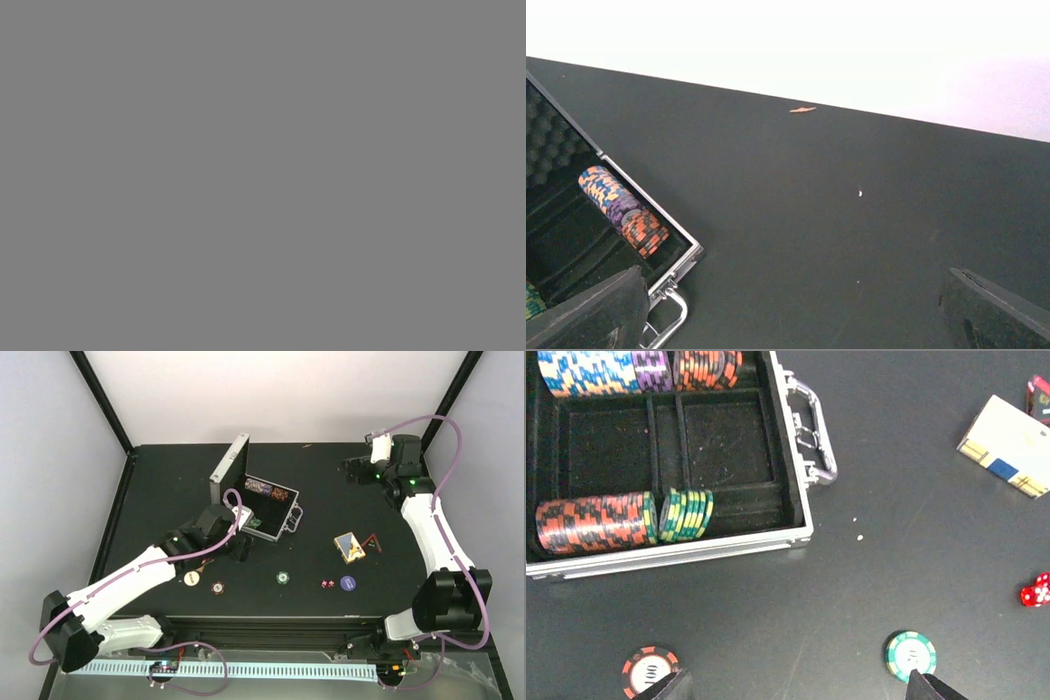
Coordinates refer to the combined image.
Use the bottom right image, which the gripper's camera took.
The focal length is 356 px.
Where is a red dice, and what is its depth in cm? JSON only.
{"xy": [1042, 592], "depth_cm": 29.9}
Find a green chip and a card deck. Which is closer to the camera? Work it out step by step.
Green chip: pixel (910, 654), depth: about 27.5 cm
Card deck: pixel (1014, 444), depth: about 33.2 cm
Compare the depths: 27.5 < 33.2
Closer: green chip
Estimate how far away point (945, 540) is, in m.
0.32
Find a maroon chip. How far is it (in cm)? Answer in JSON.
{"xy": [650, 671], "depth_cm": 25.0}
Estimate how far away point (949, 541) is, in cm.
31.7
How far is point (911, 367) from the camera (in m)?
0.37
